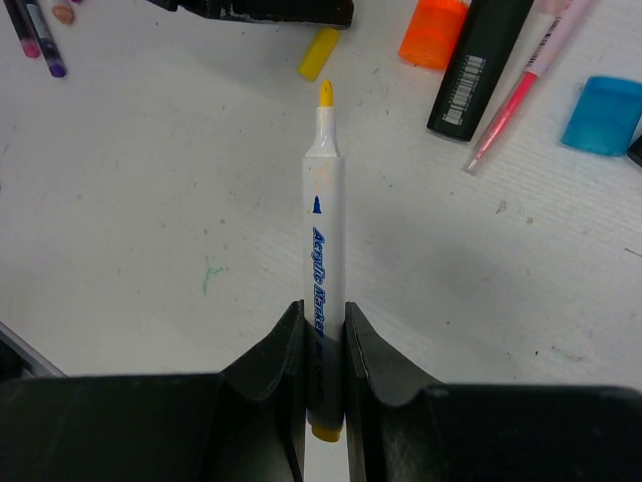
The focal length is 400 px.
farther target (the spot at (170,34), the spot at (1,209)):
The spot at (1,209)
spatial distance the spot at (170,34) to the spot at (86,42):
7.9 centimeters
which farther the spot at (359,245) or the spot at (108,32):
The spot at (108,32)
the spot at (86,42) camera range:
29.3 centimeters
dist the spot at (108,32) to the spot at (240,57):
11.6 centimeters
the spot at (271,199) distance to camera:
24.9 centimeters
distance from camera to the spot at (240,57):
24.9 centimeters
